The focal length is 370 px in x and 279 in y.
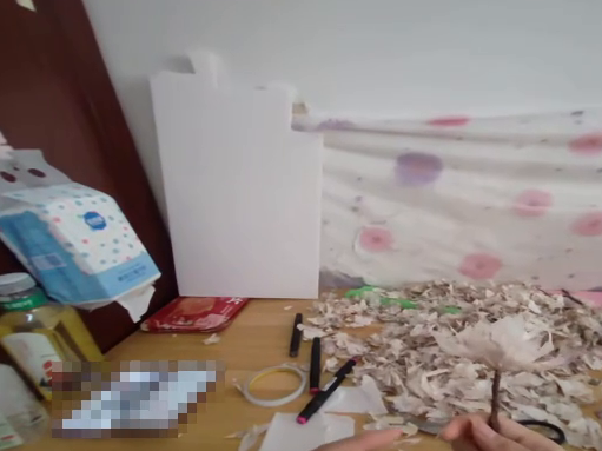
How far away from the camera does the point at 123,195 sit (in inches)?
30.56

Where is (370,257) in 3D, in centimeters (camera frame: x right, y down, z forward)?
(16.5, 10.0, 83.1)

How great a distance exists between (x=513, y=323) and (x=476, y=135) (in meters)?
0.613

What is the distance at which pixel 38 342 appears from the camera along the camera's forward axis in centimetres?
53.7

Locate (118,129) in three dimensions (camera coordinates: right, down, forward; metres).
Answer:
(-0.297, -0.208, 0.771)

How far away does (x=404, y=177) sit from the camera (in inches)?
29.37

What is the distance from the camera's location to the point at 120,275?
59.1cm

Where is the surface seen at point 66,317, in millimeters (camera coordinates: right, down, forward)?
(-318, 177, 581)

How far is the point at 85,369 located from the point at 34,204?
0.326m

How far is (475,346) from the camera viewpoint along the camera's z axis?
0.207 metres

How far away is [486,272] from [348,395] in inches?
20.77

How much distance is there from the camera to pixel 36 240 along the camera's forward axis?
55.2cm

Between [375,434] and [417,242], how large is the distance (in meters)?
0.652

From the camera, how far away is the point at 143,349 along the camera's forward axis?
0.679 m

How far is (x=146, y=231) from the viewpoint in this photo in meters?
0.823

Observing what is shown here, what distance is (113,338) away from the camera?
0.722 meters
